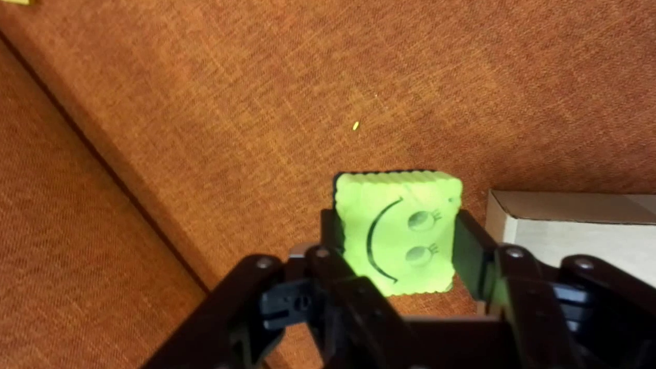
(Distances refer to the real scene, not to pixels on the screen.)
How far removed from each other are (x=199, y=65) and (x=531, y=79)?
0.266 m

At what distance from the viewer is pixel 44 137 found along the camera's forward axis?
0.326m

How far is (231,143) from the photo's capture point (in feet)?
1.122

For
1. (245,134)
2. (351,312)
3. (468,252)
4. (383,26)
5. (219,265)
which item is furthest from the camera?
(219,265)

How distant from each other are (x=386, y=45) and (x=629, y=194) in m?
0.221

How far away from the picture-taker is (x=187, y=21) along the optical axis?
0.316 metres

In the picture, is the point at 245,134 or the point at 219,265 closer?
the point at 245,134

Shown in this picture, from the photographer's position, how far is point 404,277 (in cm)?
16.0

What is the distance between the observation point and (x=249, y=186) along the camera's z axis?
0.353 metres

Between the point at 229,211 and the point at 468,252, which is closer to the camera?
the point at 468,252

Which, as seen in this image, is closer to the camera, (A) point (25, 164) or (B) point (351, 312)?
(B) point (351, 312)

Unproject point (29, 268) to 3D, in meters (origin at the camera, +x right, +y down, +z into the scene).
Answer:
(-0.216, 0.061, 0.276)

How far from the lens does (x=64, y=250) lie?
0.972 ft

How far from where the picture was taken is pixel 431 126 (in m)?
0.311

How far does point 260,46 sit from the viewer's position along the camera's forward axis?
31.3 cm

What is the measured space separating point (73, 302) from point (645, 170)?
0.442 m

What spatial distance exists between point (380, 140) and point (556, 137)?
0.444 feet

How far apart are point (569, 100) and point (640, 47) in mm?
54

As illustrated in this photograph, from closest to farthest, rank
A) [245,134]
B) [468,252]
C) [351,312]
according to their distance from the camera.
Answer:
[351,312]
[468,252]
[245,134]

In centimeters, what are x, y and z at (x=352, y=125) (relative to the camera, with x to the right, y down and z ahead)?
(2.1, -5.0, 32.2)

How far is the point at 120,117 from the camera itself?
35.4cm

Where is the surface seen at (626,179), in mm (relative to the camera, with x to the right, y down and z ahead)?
(229, -4, 294)

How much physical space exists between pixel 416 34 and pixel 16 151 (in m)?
0.328
